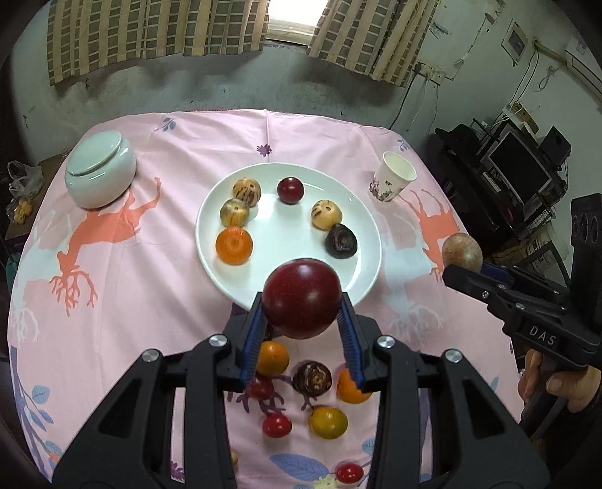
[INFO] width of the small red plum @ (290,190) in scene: 1.6 inches.
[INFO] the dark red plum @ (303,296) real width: 1.5 inches.
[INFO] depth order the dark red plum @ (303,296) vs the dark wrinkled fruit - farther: The dark wrinkled fruit.
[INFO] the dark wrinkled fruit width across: 1.9 inches.
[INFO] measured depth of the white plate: 13.1 inches.
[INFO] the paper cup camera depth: 14.3 inches.
